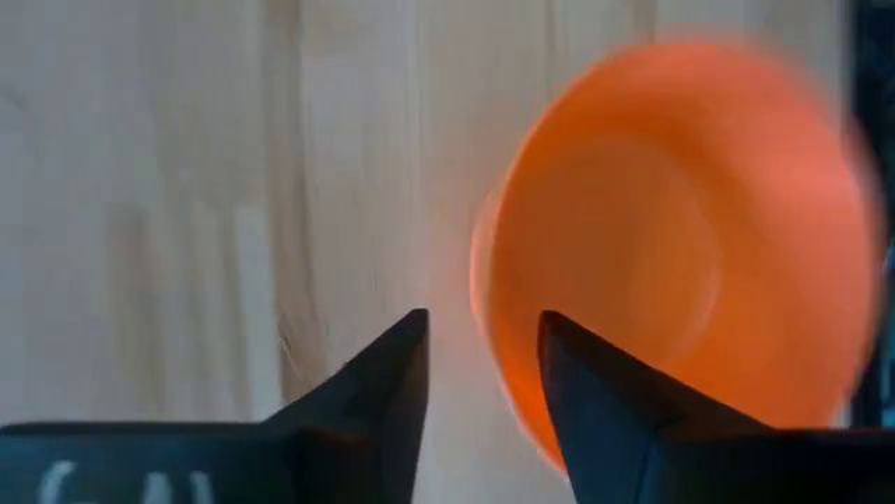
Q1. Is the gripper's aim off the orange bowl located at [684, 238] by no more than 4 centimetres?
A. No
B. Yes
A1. A

